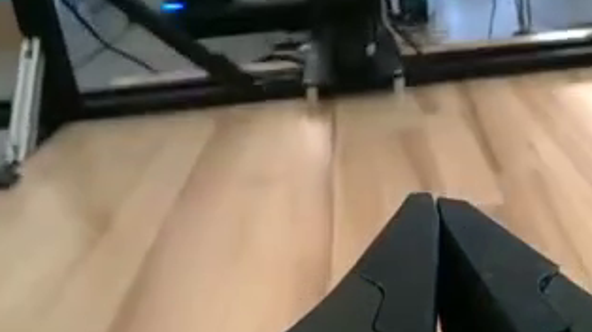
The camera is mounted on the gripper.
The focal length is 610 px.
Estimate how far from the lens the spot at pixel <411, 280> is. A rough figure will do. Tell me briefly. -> 7 centimeters.
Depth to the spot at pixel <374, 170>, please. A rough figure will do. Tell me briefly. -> About 55 centimeters.
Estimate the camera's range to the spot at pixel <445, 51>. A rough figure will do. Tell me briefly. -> 80 centimeters.
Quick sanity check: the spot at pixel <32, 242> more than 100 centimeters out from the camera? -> nope
